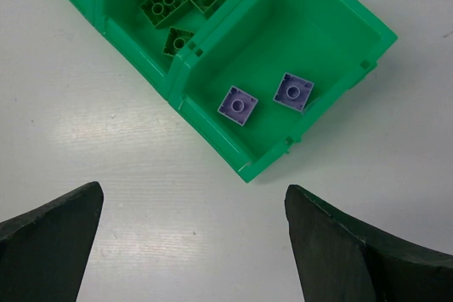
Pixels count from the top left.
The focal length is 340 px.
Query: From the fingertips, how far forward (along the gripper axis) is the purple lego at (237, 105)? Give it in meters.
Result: 0.181 meters
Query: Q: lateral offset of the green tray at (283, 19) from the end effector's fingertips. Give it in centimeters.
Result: 8.7 centimeters right
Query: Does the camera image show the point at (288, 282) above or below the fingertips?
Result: below
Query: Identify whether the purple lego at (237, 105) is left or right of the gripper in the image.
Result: right
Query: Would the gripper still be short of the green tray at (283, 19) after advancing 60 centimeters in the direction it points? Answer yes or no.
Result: no
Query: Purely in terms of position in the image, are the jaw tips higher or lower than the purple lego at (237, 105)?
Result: lower
